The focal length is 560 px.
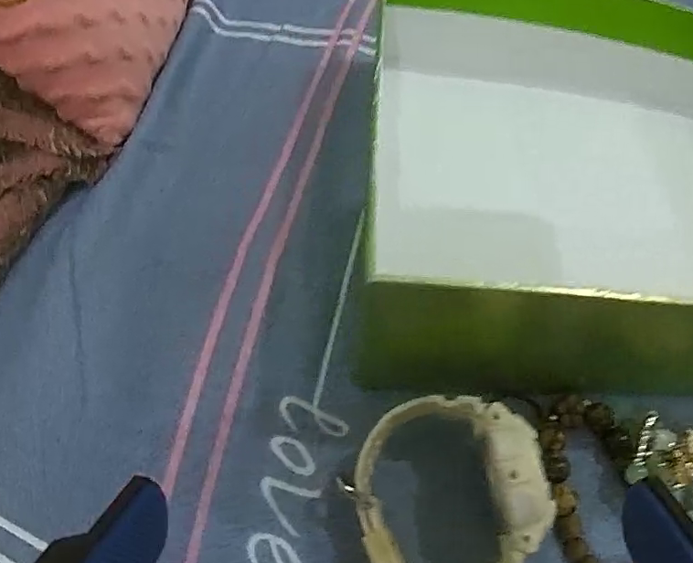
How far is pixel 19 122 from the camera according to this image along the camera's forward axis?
0.755ft

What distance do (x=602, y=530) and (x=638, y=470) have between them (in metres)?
0.03

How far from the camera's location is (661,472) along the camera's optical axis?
17.0cm

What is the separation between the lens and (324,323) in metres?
0.22

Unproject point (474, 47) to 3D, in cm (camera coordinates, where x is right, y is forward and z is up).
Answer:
(7.0, 29.4, 13.4)

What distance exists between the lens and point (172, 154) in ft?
0.88

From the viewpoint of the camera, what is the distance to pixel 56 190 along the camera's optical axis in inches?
9.53

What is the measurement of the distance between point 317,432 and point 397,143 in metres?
0.15

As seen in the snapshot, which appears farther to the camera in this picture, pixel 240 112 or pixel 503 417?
pixel 240 112

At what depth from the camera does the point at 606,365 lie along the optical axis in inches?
7.05

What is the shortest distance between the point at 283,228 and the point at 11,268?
132mm

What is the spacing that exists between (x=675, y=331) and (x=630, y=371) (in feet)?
0.10

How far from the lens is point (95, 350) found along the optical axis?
0.686 feet

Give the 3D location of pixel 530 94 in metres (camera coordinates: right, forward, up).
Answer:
(0.105, 0.302, 0.110)

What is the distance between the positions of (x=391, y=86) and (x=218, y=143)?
9.9 centimetres

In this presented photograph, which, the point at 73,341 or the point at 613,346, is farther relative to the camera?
the point at 73,341

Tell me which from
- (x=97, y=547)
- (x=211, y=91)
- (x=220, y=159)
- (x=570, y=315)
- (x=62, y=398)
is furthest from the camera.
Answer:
(x=211, y=91)

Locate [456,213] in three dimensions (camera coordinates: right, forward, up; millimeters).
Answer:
(49, 250, 31)

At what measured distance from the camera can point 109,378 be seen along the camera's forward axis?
20.3 centimetres

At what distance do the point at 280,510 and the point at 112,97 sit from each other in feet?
0.68

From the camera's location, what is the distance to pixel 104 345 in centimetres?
21.1

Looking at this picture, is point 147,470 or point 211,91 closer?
point 147,470

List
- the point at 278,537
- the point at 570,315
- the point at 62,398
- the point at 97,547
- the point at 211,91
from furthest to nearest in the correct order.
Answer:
the point at 211,91 > the point at 62,398 > the point at 278,537 > the point at 570,315 > the point at 97,547
